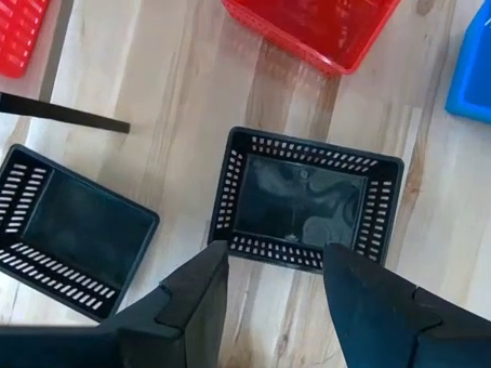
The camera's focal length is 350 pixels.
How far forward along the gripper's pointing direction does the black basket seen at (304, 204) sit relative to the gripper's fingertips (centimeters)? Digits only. 24
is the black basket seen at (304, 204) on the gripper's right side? yep
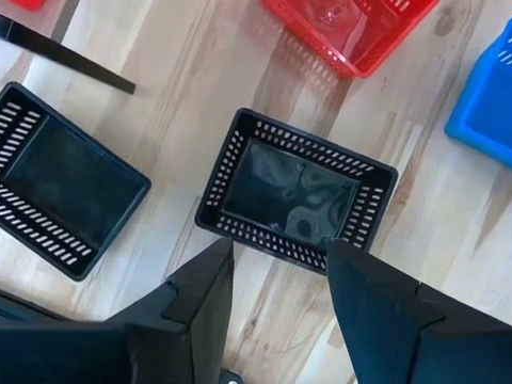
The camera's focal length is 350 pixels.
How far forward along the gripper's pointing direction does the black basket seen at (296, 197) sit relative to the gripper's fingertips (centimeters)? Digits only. 25
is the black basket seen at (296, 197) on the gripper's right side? yep
